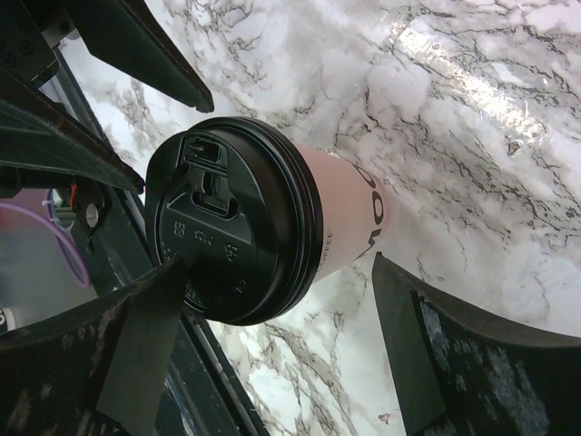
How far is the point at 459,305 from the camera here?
0.302ft

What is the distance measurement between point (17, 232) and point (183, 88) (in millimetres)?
649

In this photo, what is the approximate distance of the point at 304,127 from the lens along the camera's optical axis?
0.853 feet

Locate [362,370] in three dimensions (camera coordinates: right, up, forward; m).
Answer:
(0.047, -0.102, 0.242)

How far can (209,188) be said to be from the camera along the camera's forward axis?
0.464ft

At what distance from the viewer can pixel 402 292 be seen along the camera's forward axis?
0.109 metres

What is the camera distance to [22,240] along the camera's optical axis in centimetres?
62.0

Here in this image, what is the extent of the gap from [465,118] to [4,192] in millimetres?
476

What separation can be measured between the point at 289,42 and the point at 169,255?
0.616 feet

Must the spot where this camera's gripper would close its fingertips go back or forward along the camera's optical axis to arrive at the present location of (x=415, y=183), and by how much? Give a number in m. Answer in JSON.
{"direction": "forward", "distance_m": 0.066}

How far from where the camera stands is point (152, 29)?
0.149 meters

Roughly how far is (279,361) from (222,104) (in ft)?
0.724

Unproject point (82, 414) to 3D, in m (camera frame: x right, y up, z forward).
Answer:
(-0.045, -0.042, 0.076)

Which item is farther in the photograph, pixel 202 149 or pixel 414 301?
pixel 202 149

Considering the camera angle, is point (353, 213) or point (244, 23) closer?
point (353, 213)

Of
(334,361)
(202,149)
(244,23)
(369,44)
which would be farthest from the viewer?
(244,23)

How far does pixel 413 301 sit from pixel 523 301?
0.124 meters

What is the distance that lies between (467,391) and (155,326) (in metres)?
0.091

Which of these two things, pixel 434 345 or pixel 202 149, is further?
pixel 202 149

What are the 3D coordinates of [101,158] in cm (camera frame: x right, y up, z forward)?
(-7.3, 2.3, 13.4)

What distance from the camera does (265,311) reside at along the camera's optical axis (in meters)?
0.138

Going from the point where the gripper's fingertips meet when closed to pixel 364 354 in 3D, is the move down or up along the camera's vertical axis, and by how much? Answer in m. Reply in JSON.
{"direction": "down", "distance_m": 0.072}

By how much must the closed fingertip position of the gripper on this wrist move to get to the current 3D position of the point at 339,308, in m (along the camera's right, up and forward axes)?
(0.038, -0.042, 0.102)

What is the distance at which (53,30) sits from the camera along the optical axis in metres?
0.169

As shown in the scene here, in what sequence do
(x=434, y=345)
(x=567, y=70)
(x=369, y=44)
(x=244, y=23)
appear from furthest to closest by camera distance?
(x=244, y=23) → (x=369, y=44) → (x=567, y=70) → (x=434, y=345)

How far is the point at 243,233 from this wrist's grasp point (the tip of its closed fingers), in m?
0.026

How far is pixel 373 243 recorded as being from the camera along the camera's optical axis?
0.721ft
